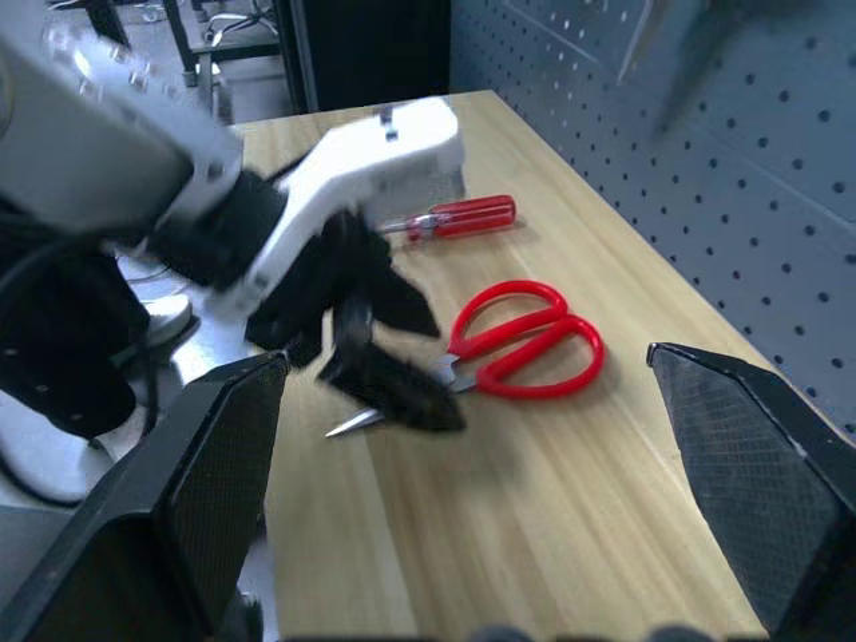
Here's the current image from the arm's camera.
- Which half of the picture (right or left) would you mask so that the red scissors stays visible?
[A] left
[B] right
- A
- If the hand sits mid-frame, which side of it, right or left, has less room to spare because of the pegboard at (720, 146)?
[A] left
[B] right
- B
